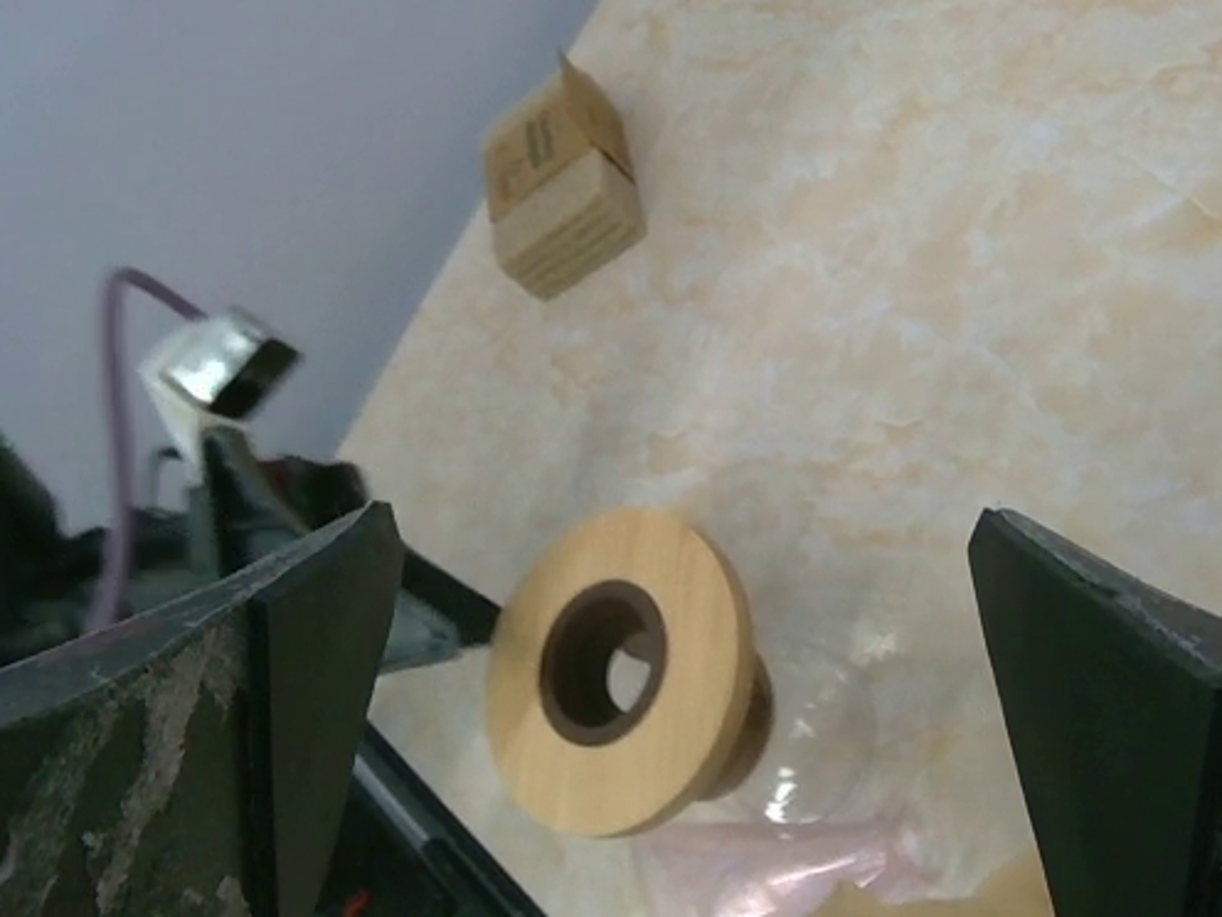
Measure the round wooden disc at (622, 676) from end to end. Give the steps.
True size ≈ 11.6 cm
Edges: (622, 511), (622, 831)
Size in the image = 831 − 511 = 320 px
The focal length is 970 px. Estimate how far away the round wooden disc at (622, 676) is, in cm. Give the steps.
Distance from the camera = focal length × true size ÷ size in the image = 970 × 11.6 ÷ 320 = 35.2 cm
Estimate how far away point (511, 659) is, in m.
0.383
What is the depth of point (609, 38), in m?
0.803
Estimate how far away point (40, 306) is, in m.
0.670
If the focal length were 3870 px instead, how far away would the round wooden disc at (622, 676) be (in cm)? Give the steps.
Distance from the camera = focal length × true size ÷ size in the image = 3870 × 11.6 ÷ 320 = 140.3 cm
